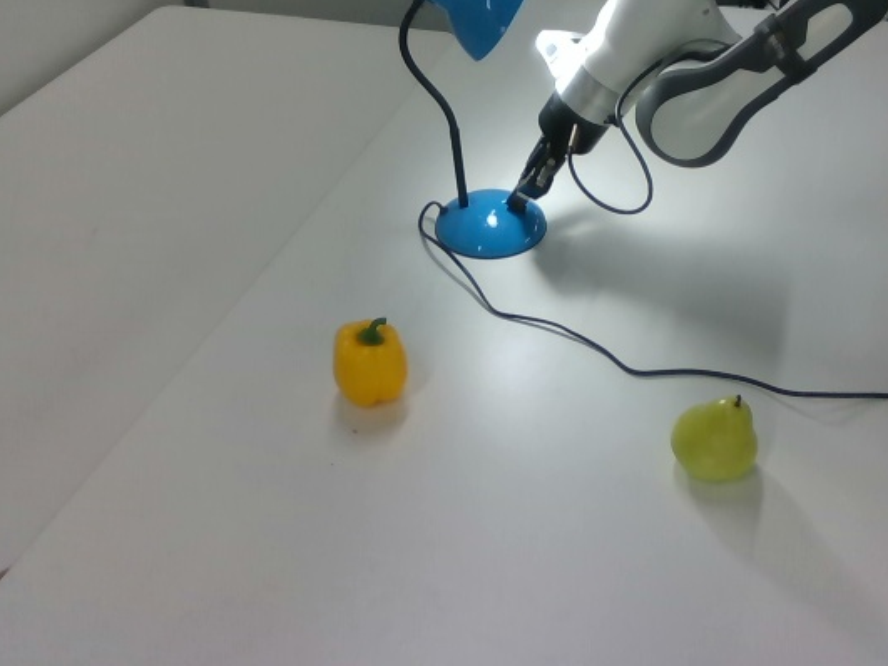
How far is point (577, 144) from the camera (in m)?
1.137
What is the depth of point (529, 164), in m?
1.191
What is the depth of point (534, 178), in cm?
115.4
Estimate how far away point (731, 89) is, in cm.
95.0
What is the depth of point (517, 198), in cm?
123.1
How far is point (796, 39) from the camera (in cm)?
91.5
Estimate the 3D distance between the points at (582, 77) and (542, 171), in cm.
12.6
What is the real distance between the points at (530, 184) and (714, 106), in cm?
26.2
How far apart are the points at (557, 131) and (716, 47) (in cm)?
19.9
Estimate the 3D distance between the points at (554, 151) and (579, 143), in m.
0.030
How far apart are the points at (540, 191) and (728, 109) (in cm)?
26.7
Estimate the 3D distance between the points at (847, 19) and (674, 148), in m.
0.192
